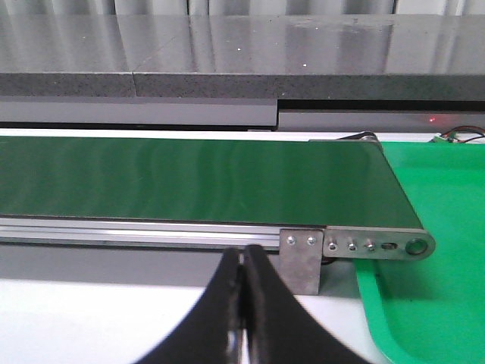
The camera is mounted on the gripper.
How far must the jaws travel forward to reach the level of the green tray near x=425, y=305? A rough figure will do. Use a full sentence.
The fingertips would draw level with the green tray near x=425, y=305 after a forward move of 142 mm.

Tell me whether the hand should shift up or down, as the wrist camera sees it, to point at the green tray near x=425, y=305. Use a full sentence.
To point straight at the green tray near x=425, y=305, the robot's hand shifts in its camera picture down.

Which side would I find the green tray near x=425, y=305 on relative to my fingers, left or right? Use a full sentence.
The side of the gripper that the green tray near x=425, y=305 is on is the right.

